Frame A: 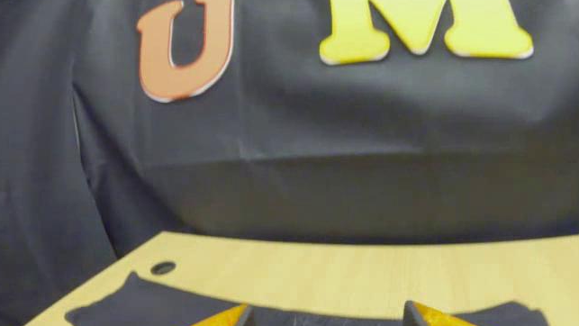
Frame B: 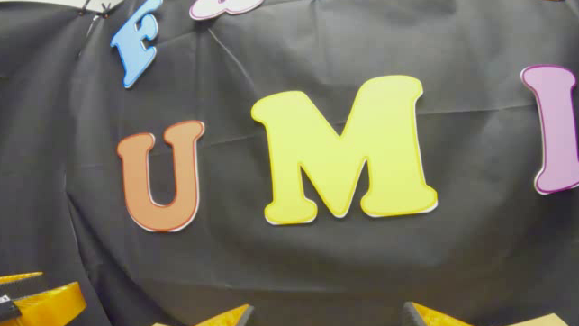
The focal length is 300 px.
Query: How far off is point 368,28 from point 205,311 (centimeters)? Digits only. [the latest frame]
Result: 93.0
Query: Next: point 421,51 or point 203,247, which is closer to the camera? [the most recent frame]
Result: point 421,51
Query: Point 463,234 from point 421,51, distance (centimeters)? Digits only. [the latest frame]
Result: 46.0
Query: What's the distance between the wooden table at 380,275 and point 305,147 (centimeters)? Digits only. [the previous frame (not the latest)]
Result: 29.0
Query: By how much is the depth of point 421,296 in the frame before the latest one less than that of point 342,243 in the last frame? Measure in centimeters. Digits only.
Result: 23.1
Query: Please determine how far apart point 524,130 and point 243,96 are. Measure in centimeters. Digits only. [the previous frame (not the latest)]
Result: 53.0
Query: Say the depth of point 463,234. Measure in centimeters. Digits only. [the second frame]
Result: 49.8
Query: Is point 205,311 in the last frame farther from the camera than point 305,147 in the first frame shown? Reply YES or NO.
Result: YES
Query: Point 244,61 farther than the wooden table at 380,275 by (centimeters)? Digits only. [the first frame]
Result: 11.7
